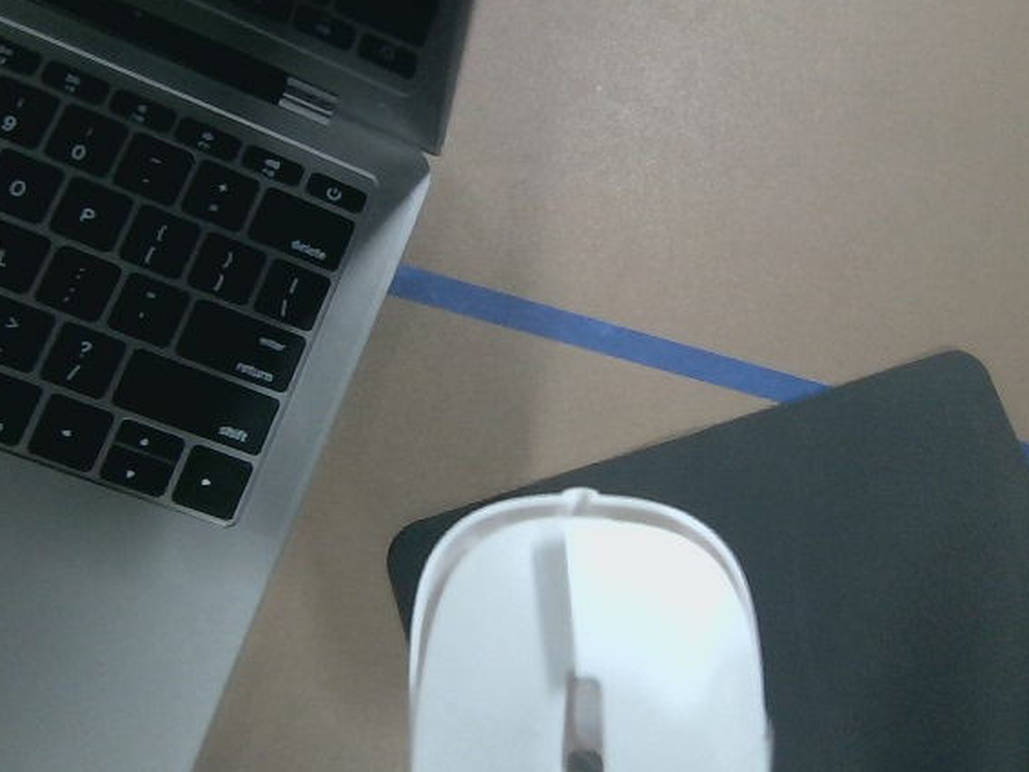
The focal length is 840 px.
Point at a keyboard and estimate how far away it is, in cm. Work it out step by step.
Location: (138, 251)
Edge pixels: (20, 455), (157, 89)
Span in pixels = √((157 - 20)² + (455 - 89)²) = 391 px
True span ≈ 10.7 cm
Distance from the camera = focal length · true span / span in pixels = 840 · 10.7 / 391 = 23.0 cm
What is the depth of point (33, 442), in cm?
22.2
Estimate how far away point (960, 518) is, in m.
0.284
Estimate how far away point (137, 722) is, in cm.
22.1
